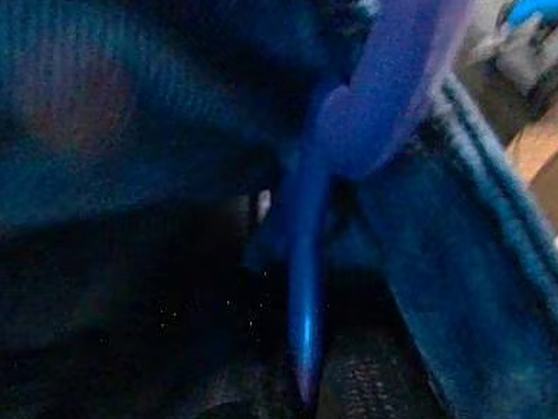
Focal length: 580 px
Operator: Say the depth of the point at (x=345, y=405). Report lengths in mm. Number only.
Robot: 63
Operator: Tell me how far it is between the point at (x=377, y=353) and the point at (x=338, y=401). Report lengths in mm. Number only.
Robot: 7
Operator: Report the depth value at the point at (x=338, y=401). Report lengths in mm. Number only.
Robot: 64
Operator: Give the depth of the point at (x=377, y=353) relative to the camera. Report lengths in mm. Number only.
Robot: 67
